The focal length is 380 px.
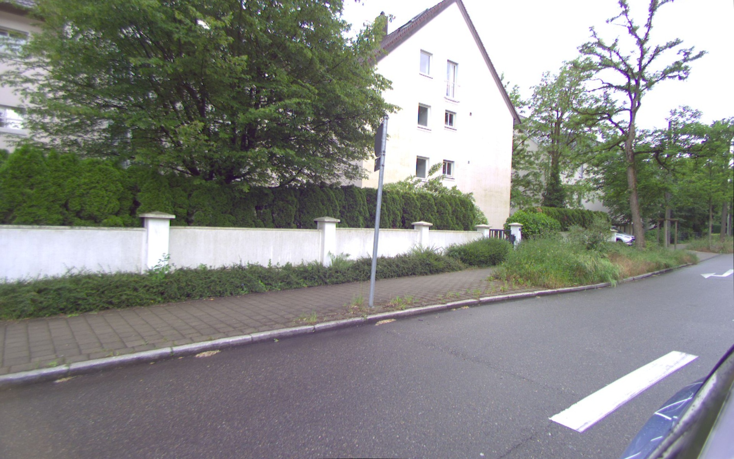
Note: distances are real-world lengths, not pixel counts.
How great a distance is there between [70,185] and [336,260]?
5569 mm

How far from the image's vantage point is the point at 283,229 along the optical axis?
8.86m

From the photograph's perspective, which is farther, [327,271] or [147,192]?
[327,271]

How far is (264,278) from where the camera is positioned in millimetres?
8036

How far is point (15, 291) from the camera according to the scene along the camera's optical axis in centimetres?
542

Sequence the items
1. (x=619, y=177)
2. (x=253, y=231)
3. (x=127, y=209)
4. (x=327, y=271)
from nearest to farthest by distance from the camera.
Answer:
1. (x=127, y=209)
2. (x=253, y=231)
3. (x=327, y=271)
4. (x=619, y=177)

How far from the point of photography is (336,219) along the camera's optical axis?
31.7ft

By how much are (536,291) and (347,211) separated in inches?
205

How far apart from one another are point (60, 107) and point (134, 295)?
10.8 feet

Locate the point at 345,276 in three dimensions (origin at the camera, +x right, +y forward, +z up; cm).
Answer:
(-41, 906, -118)

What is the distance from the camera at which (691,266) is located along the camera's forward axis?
15.4m

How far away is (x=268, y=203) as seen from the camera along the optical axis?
906 cm

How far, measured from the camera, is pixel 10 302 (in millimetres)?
5135

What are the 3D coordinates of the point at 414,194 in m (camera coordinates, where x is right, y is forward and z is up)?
(1.83, 13.23, 1.04)

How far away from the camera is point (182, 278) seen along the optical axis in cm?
672

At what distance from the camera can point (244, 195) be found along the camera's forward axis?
8167 mm

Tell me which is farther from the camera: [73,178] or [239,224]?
[239,224]

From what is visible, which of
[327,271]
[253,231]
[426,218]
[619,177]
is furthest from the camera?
[619,177]

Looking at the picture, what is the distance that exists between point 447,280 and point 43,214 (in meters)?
8.03

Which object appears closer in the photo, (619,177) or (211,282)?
(211,282)

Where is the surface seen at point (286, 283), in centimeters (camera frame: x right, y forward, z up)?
(-161, 809, -119)

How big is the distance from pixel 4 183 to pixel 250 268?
420cm

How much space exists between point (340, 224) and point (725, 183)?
145 ft
